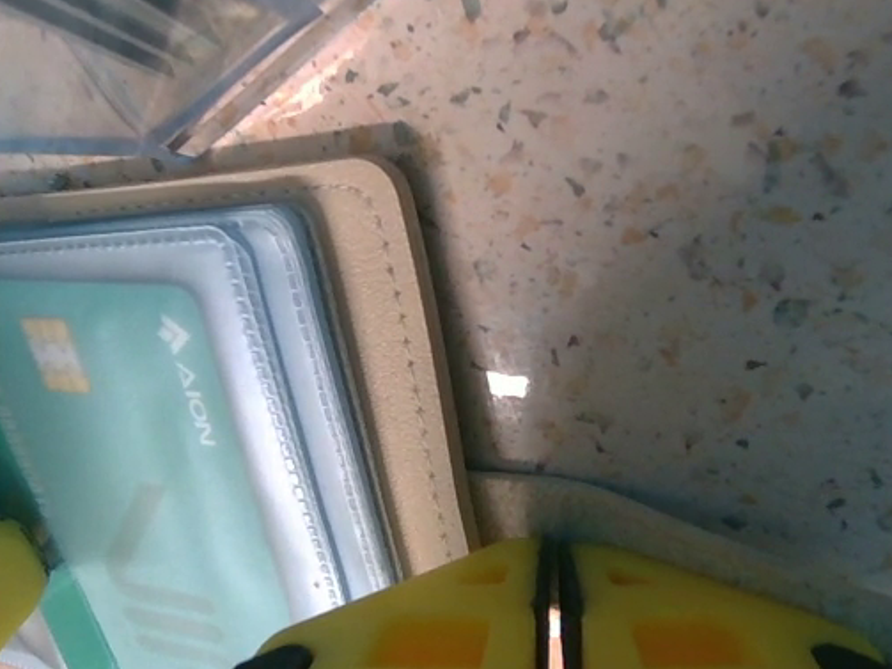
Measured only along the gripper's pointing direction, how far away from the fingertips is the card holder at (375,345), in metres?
0.005
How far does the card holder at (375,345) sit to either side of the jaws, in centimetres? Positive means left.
2.2
